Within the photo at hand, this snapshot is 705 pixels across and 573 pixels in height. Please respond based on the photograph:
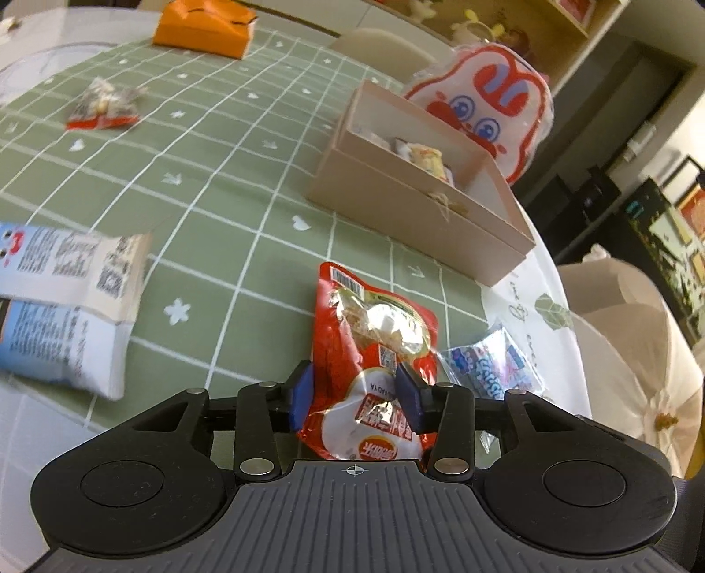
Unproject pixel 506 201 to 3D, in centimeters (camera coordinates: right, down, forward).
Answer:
(16.6, -9.8, 32.2)

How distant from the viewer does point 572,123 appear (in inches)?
81.94

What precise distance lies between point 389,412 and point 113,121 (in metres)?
0.300

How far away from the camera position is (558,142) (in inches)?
87.16

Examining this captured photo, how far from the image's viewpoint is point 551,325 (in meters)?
0.318

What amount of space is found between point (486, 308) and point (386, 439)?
18.7 cm

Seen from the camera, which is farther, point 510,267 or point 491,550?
point 510,267

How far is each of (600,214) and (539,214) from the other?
0.485 meters

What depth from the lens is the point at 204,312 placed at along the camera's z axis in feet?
0.512

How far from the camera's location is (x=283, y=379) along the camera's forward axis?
156mm

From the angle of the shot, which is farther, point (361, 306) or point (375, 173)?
point (375, 173)

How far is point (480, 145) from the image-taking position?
40.9 cm

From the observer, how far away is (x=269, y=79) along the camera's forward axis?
1.238 feet

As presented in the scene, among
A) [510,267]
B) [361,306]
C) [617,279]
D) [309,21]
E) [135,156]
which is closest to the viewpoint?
[361,306]

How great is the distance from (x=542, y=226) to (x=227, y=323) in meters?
2.390

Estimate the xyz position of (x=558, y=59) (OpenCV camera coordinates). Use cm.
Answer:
(92.0, -103.9, 98.1)

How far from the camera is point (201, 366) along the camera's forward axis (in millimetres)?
140

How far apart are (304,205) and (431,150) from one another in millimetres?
183

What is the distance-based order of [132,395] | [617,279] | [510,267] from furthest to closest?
[617,279] → [510,267] → [132,395]

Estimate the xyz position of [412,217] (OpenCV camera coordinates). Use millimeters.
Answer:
(47, -59, 256)

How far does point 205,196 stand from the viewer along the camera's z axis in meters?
0.202

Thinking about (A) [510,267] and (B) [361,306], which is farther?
(A) [510,267]
